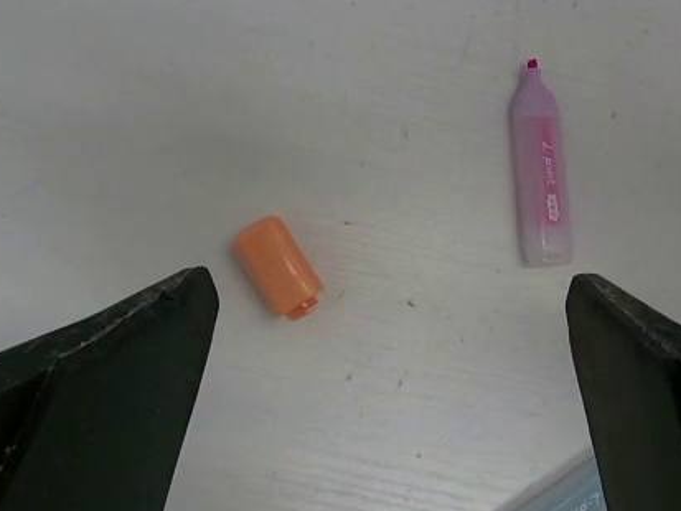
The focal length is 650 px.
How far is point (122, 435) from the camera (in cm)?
10.6
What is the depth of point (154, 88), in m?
0.291
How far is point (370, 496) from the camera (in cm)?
28.2
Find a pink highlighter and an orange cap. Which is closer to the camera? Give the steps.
Pink highlighter: at (540, 162), depth ~ 31.1 cm
Orange cap: at (282, 274), depth ~ 27.4 cm
Depths: 27.4 < 31.1
Closer to the camera: orange cap
